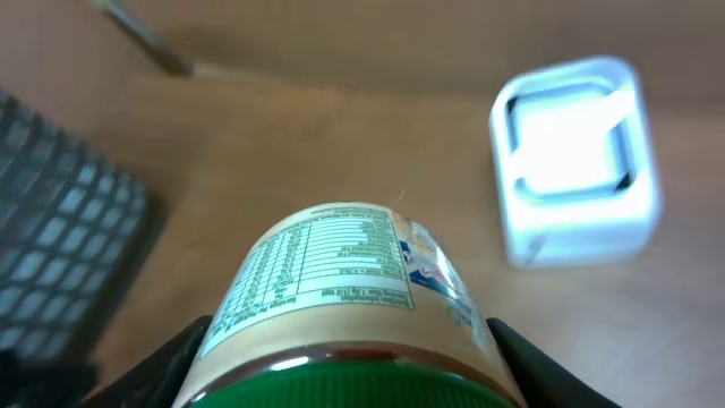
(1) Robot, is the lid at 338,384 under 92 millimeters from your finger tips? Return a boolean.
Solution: true
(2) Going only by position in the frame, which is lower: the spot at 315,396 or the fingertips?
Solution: the spot at 315,396
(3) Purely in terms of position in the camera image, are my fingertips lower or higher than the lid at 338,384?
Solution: higher
